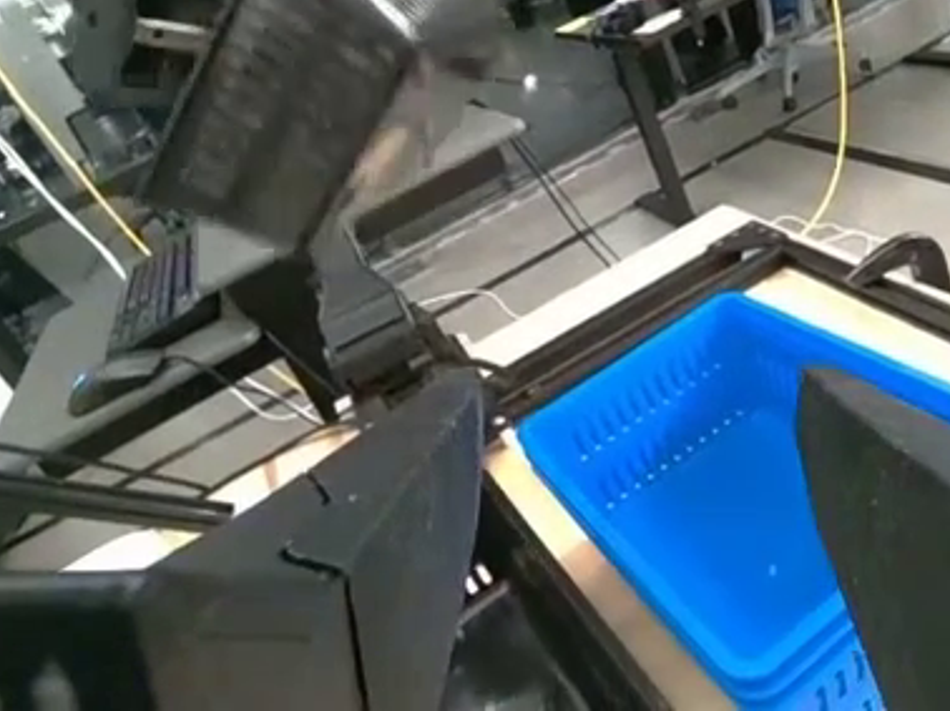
<question>Left/right offset of the blue basket at [757, 448] with respect to the end effector? Give it in centimeters.</question>
<answer>Right: 7.0 cm.</answer>
<question>The blue basket at [757, 448] — how far ahead of the fingertips along the approach axis? Give it in centimeters.</question>
<answer>Approximately 20.5 cm.</answer>
